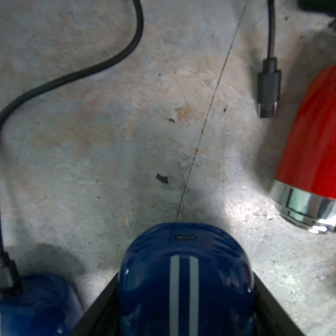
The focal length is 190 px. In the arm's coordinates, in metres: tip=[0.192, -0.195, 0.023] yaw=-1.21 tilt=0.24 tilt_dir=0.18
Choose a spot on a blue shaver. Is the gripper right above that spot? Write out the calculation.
Blue shaver: pixel (184, 291)
Where the gripper would land: (184, 255)
Error right in the picture ≈ -0.002 m
Error up in the picture ≈ 0.018 m (as if seen from straight overhead; perspective puts the point's pixel below the landing spot)
Picture right, in the arm's axes = (cos(yaw), sin(yaw)) = (cos(-1.21), sin(-1.21)) = (0.353, -0.936)
Picture up, in the arm's axes = (-sin(yaw), cos(yaw)) = (0.936, 0.353)
Move = error right · picture right + error up · picture up = -0.002 · (0.353, -0.936) + 0.018 · (0.936, 0.353) = (0.016, 0.008) m
New position = tip + move = (0.192, -0.195) + (0.016, 0.008) = (0.208, -0.187) m
Length of the move = √(0.016² + 0.008²) = 0.018 m
Lined up (within 0.02 m)? 0.018 < 0.02, so yes
